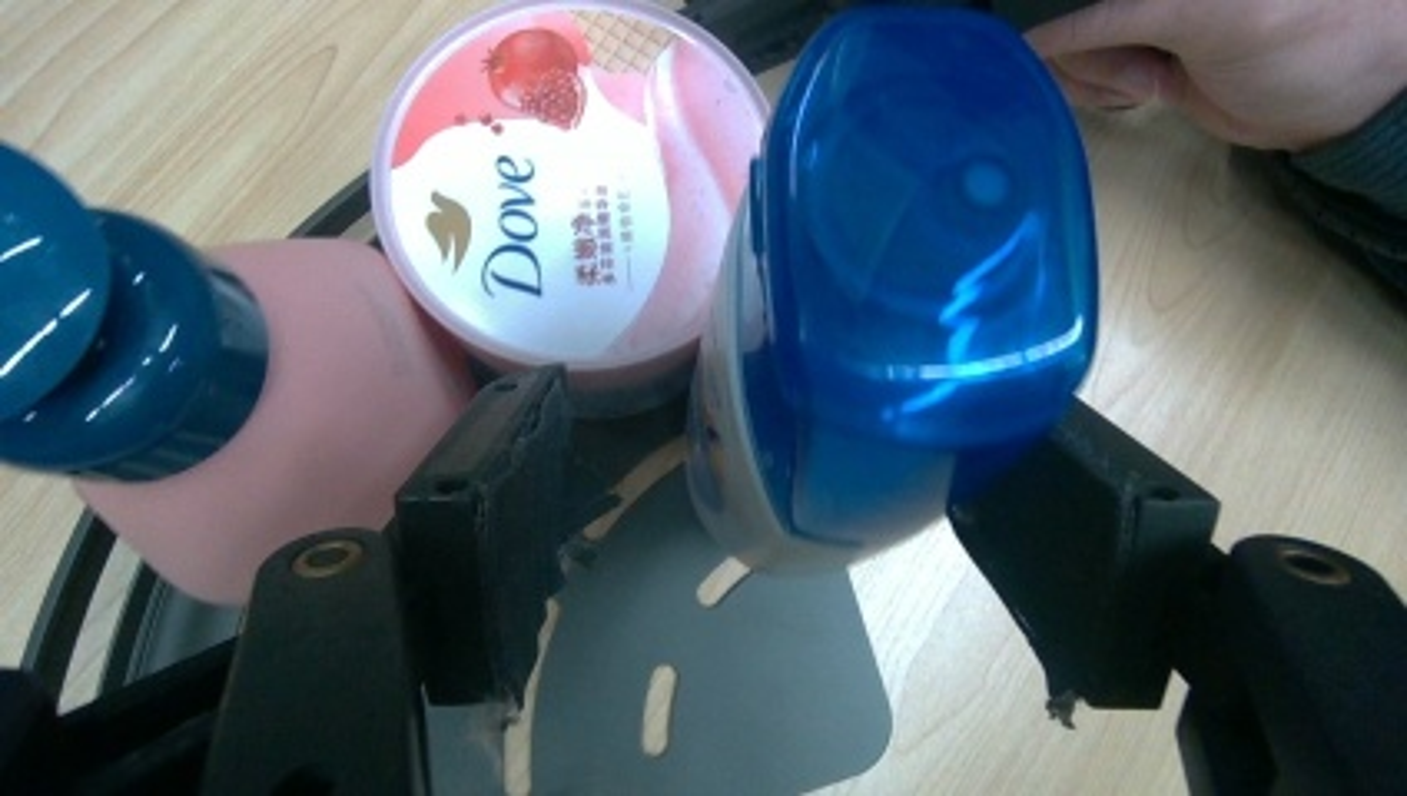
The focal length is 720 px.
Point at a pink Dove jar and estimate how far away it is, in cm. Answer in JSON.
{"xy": [569, 140], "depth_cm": 16.6}
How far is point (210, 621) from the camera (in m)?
0.20
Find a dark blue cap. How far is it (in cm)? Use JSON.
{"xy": [134, 339], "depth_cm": 9.3}
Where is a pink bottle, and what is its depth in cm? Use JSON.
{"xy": [240, 389], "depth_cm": 10.8}
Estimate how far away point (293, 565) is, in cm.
6.8
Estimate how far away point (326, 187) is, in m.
0.23
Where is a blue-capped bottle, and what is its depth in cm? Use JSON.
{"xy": [897, 353], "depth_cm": 8.3}
